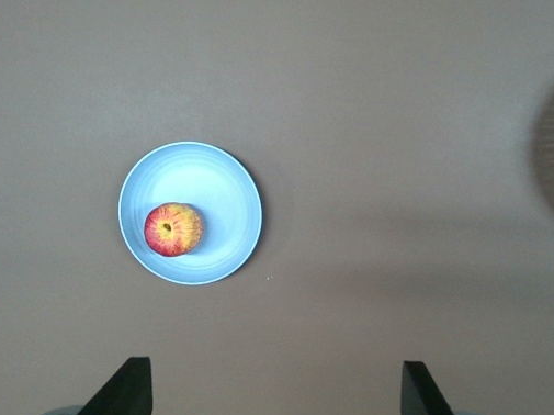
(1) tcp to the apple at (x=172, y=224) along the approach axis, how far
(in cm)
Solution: Something like 38.8 centimeters.
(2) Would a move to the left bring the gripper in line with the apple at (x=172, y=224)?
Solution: Yes
